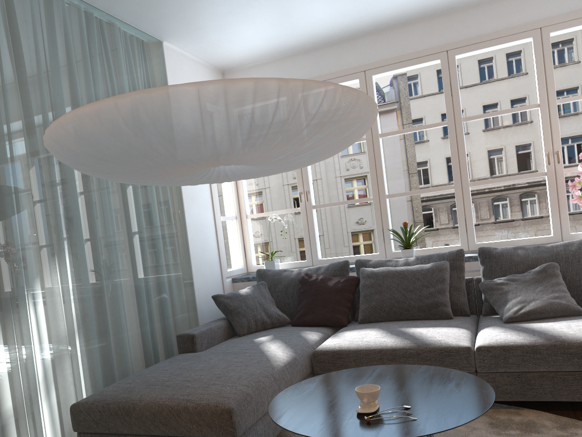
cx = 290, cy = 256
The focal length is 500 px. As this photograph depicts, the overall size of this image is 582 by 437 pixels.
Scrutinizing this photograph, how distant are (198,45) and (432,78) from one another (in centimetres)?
5800

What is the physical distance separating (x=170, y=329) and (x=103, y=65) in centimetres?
189

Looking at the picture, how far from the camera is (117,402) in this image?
250 cm

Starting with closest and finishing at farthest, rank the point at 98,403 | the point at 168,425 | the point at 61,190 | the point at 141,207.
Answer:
the point at 168,425 → the point at 98,403 → the point at 61,190 → the point at 141,207

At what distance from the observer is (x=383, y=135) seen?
14.3 ft

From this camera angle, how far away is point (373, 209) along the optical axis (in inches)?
2384

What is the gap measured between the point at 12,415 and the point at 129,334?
93 cm

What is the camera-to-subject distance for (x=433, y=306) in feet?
11.3

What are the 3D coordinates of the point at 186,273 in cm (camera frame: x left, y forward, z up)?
(83, 399, -14)

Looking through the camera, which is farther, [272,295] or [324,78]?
[324,78]

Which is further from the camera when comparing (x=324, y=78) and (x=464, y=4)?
(x=324, y=78)

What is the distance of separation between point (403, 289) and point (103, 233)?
6.74 feet

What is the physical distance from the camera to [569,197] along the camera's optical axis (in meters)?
50.1

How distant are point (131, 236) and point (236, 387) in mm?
1511

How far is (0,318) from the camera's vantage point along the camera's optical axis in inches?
98.0

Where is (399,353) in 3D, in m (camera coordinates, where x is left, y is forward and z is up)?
(-0.63, 2.91, -0.56)

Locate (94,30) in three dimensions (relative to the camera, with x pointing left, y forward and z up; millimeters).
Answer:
(1293, 3300, 1482)

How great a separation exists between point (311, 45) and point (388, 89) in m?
57.6

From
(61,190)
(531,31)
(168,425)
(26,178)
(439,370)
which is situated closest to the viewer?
(439,370)

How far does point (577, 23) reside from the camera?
147 inches

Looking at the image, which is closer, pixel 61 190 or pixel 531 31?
pixel 61 190

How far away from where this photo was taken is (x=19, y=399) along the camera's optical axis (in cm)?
254

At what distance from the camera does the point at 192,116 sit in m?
1.66
